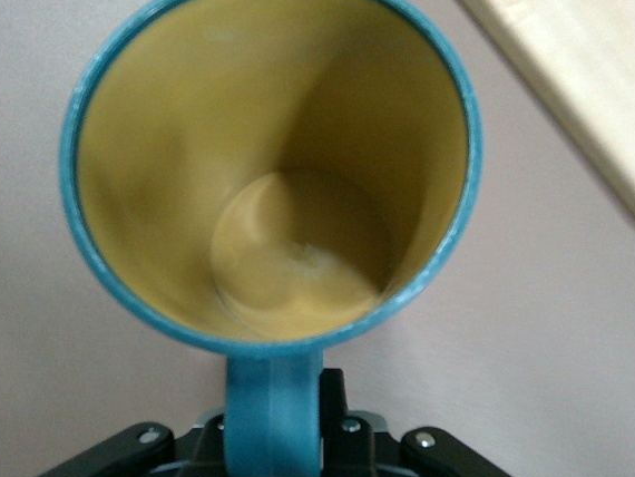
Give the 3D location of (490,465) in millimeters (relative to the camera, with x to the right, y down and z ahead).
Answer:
(41, 53, 99)

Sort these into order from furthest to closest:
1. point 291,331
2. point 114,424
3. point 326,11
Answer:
point 114,424 > point 291,331 > point 326,11

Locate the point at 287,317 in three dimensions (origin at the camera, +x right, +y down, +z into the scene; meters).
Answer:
(-0.011, 0.029, 0.162)

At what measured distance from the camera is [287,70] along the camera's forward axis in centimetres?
12.3

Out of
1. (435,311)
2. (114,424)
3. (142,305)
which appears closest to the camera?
(142,305)

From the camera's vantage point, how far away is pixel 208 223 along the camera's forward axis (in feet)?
0.539

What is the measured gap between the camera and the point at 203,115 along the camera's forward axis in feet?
0.420

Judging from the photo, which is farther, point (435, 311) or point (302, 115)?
point (435, 311)

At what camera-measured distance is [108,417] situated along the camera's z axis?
7.25 inches

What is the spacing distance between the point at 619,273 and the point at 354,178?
6.30 inches

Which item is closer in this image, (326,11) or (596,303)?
(326,11)

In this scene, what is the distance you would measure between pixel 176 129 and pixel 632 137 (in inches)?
9.43

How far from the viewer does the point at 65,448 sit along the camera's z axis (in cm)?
18.0

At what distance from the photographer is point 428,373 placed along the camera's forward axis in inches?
7.97

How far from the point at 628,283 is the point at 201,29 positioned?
240mm

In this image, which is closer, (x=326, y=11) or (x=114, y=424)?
(x=326, y=11)

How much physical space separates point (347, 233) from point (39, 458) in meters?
0.158

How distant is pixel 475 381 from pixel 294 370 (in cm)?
13.9

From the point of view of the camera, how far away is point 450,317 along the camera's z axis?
210 millimetres

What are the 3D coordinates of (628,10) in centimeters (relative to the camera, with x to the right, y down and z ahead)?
(18.3, -13.4, 25.1)

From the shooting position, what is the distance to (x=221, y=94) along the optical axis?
0.125 metres

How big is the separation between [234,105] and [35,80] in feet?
0.484

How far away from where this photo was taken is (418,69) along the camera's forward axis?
0.101 meters
